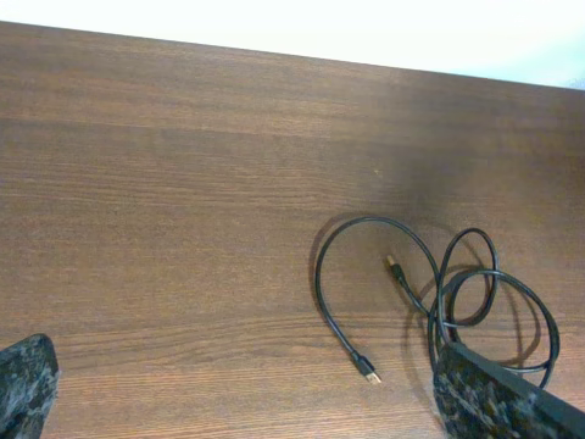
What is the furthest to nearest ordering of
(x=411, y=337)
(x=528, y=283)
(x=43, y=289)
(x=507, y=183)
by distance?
(x=507, y=183)
(x=528, y=283)
(x=411, y=337)
(x=43, y=289)

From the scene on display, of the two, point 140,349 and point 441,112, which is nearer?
point 140,349

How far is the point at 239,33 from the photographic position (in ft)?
1.784

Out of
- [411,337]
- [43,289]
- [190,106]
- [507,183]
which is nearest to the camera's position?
[43,289]

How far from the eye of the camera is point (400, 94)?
62.5 cm

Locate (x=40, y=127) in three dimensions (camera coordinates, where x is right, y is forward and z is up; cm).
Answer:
(-28.9, 42.6, 10.6)

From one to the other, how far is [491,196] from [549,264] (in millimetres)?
116

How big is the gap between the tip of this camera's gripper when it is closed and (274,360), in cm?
33.1

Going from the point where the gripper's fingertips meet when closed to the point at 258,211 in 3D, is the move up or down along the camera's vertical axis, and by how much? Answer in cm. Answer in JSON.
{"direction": "up", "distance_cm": 4.3}

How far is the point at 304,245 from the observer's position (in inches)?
18.51

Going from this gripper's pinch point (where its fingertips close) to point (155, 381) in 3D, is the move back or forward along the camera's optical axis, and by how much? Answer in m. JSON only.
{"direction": "forward", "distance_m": 0.268}

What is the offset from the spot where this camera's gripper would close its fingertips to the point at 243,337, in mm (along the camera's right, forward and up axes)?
(-41, 311, -87)

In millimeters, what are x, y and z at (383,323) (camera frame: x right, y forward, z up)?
(102, 461, -118)

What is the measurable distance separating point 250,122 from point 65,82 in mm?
234

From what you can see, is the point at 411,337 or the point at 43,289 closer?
the point at 43,289

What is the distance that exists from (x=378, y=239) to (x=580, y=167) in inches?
16.24

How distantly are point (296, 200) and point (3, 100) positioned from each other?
36.4 centimetres

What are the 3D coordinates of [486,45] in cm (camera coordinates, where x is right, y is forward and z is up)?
(29.7, 63.6, 26.7)

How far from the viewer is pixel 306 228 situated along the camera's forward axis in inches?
18.90

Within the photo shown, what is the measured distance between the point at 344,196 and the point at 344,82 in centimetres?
19.5

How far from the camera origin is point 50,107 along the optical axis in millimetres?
439

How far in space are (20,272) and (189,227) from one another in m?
0.173

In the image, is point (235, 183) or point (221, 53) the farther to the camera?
point (221, 53)

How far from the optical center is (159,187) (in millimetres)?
442

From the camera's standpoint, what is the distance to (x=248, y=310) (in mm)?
418

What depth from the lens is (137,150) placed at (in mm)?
452

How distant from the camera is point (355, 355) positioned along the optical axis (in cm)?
42.9
